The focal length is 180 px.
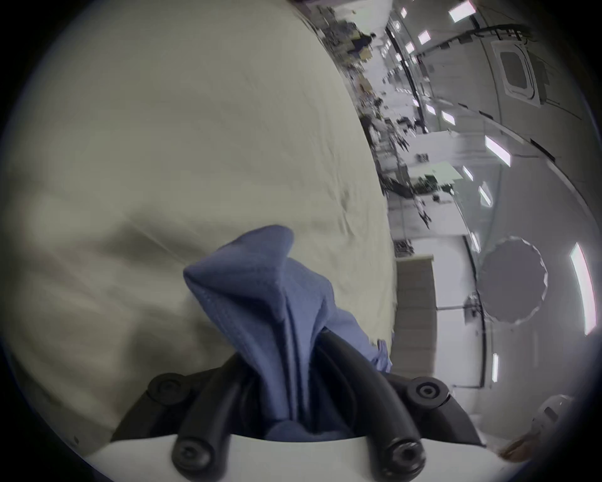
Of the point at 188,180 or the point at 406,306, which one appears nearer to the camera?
the point at 188,180

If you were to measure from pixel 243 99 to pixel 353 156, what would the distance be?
1.300 feet

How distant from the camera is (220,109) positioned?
0.099 meters

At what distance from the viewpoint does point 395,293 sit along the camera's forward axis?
119.4cm

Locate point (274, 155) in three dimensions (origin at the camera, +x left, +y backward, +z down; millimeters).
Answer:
(25, -151, -80)

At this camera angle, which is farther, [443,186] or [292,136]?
[443,186]

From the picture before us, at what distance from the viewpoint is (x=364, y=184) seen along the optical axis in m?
0.522

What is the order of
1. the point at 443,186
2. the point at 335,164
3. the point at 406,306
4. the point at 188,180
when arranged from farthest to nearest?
the point at 443,186, the point at 406,306, the point at 335,164, the point at 188,180

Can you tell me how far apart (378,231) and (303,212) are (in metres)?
0.553

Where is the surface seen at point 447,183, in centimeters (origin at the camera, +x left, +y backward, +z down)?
(-239.2, -216.4, -95.6)

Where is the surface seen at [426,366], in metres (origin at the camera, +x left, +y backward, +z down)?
(-0.857, -0.813, 0.851)

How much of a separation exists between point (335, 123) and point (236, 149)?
0.336m

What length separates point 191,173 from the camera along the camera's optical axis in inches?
3.35

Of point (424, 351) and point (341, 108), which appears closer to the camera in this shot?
point (341, 108)

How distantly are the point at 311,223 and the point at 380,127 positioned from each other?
14.265ft

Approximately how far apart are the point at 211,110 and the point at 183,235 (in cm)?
9.0

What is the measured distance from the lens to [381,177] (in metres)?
2.601

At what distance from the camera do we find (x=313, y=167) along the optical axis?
0.218 meters

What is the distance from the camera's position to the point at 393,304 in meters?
1.023

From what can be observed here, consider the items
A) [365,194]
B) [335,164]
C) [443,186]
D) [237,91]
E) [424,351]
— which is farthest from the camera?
[443,186]

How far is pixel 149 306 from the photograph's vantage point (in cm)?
6.4

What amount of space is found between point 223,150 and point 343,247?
230 millimetres

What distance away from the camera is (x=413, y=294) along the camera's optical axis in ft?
4.023
